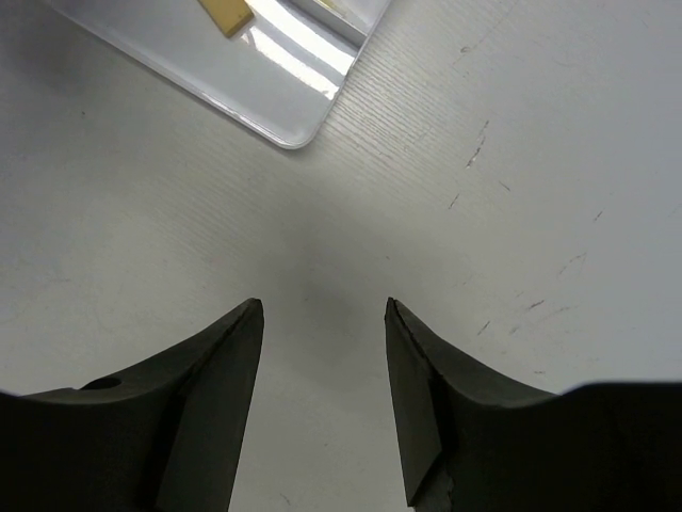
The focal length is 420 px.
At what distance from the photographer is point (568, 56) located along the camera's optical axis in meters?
0.28

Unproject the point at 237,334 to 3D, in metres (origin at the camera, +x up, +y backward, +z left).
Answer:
(-0.019, -0.112, 0.028)

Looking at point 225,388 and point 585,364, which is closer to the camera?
point 225,388

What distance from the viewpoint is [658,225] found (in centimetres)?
30.9

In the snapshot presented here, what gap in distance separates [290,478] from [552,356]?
0.25 m

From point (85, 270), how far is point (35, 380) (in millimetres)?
108

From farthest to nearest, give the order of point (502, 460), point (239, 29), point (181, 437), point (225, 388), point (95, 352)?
point (95, 352), point (239, 29), point (225, 388), point (181, 437), point (502, 460)

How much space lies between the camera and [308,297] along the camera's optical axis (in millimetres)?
319

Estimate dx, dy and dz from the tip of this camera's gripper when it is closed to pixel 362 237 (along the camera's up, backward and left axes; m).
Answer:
(0.035, -0.158, -0.022)

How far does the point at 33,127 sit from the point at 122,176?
65 millimetres

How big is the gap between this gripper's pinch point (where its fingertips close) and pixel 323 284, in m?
0.17

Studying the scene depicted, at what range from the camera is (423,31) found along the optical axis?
0.27 metres

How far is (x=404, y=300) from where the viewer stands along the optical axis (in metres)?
0.32

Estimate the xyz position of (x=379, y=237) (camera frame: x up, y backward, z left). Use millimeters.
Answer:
(18, -308, -28)

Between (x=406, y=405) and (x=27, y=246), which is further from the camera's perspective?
(x=27, y=246)

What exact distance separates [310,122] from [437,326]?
18.0 centimetres

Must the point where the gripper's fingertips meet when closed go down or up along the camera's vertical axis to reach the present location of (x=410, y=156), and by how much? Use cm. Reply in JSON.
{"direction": "up", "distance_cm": 9.1}

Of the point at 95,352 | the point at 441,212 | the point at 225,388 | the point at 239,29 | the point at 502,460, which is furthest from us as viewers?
the point at 95,352

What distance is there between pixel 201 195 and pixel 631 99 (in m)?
0.31

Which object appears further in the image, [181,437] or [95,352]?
[95,352]

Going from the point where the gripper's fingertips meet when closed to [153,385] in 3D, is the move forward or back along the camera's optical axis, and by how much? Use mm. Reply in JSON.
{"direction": "back", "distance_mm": 76}

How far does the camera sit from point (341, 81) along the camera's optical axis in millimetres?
275

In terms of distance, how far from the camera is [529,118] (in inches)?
11.30

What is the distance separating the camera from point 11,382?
333 millimetres

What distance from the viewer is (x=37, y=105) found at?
0.911 feet

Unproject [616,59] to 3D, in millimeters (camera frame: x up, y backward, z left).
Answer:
(137, -278, -185)

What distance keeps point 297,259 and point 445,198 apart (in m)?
0.12
